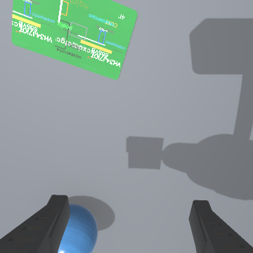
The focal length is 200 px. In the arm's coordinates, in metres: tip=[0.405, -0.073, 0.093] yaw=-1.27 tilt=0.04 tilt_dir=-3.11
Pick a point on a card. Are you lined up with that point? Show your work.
Card: at (76, 32)
Going straight down, the gripper lands at: (135, 131)
Error right in the picture ≈ -0.049 m
Error up in the picture ≈ 0.085 m
Picture right, in the arm's axes = (cos(yaw), sin(yaw)) = (cos(-1.27), sin(-1.27)) = (0.296, -0.955)
Picture up, in the arm's axes = (-sin(yaw), cos(yaw)) = (0.955, 0.296)
Move = error right × picture right + error up × picture up = -0.049 × (0.296, -0.955) + 0.085 × (0.955, 0.296) = (0.067, 0.072) m
Goal = tip + move = (0.405, -0.073) + (0.067, 0.072) = (0.472, -0.001) m
Length of the move = √(0.067² + 0.072²) = 0.098 m
Lined up (within 0.02 m)? 0.098 ≥ 0.02, so no
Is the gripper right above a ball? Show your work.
Ball: at (79, 231)
Going straight down, the gripper lands at: (135, 131)
Error right in the picture ≈ -0.050 m
Error up in the picture ≈ -0.093 m
Picture right, in the arm's axes = (cos(yaw), sin(yaw)) = (cos(-1.27), sin(-1.27)) = (0.296, -0.955)
Picture up, in the arm's axes = (-sin(yaw), cos(yaw)) = (0.955, 0.296)
Move = error right × picture right + error up × picture up = -0.050 × (0.296, -0.955) + (-0.093) × (0.955, 0.296) = (-0.104, 0.020) m
Goal = tip + move = (0.405, -0.073) + (-0.104, 0.020) = (0.301, -0.053) m
Length of the move = √((-0.104)² + 0.020²) = 0.106 m
Lined up (within 0.02 m)? 0.106 ≥ 0.02, so no
